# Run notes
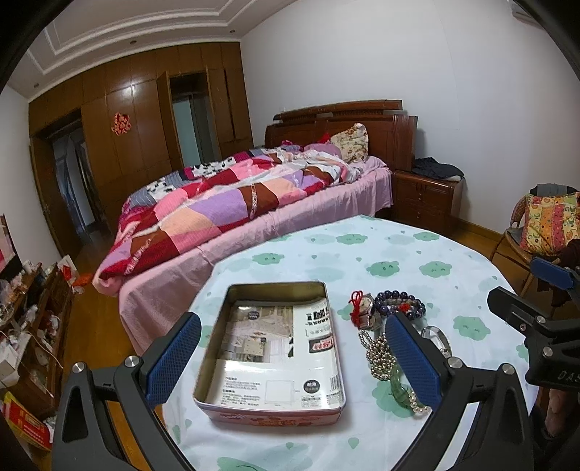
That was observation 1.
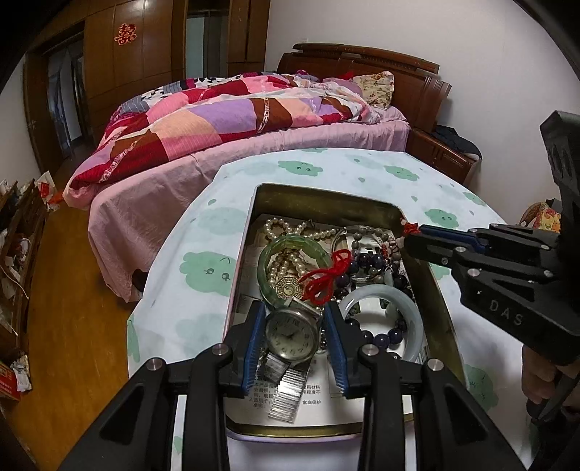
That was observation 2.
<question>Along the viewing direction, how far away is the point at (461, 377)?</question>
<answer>From the viewpoint of this photo, the point at (461, 377) is 0.093 metres away.</answer>
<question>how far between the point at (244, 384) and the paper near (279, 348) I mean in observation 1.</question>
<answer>The real-world distance between the point at (244, 384) and the paper near (279, 348) is approximately 0.071 metres.</answer>
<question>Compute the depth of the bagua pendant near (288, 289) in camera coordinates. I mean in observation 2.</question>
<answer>The bagua pendant near (288, 289) has a depth from the camera of 0.172 metres.</answer>
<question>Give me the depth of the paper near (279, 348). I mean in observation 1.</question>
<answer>The distance between the camera and the paper near (279, 348) comes out to 0.277 metres.</answer>
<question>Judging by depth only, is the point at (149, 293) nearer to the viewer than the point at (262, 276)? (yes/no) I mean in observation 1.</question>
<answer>no</answer>
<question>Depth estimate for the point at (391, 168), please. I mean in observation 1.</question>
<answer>The point at (391, 168) is at a depth of 1.633 metres.</answer>
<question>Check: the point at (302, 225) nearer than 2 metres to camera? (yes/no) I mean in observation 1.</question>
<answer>yes</answer>
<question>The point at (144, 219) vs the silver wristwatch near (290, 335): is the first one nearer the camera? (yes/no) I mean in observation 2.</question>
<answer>no</answer>
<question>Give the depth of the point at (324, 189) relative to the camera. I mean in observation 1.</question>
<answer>The distance from the camera to the point at (324, 189) is 1.331 metres.</answer>
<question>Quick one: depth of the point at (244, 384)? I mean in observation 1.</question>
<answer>The z-distance from the camera to the point at (244, 384) is 0.226 metres.</answer>
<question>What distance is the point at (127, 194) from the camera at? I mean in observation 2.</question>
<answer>Seen from the camera, the point at (127, 194) lies at a depth of 0.540 metres.</answer>
